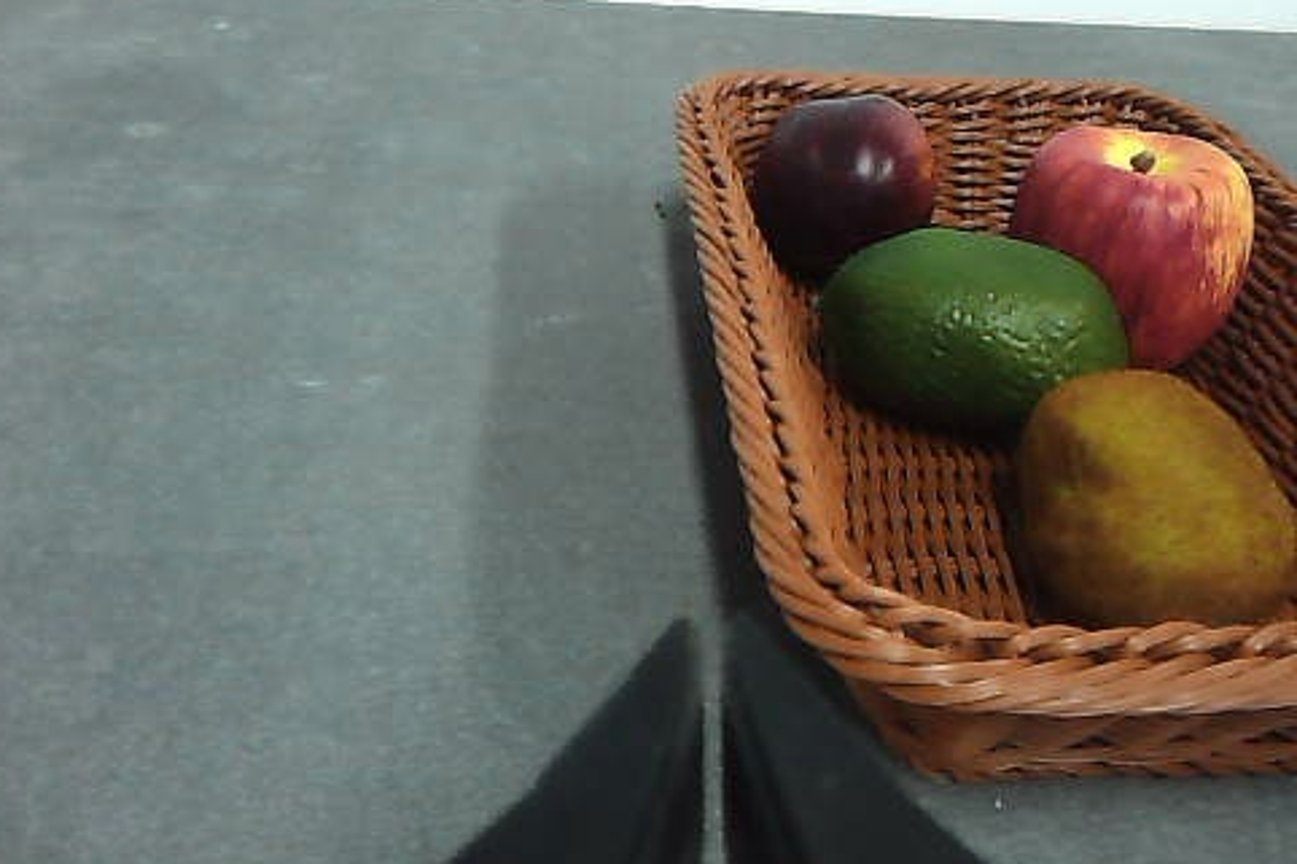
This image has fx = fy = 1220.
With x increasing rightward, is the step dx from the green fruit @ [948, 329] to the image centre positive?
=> no
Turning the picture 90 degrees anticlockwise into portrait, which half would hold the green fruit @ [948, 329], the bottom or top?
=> top
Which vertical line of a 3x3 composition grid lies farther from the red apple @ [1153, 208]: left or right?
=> left
